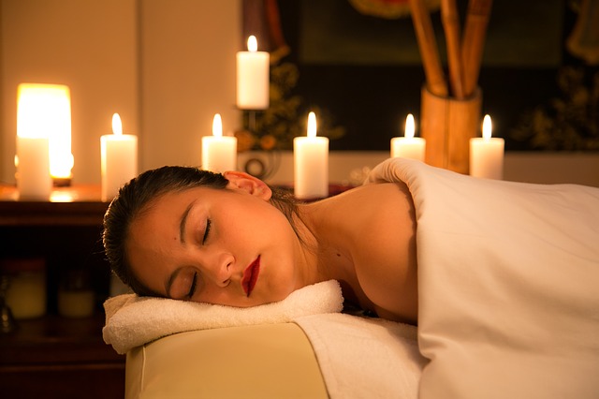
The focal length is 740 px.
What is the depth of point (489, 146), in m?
1.814
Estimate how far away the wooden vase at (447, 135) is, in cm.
199.4
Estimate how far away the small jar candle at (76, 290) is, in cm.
184.6
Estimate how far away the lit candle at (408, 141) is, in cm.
181.4
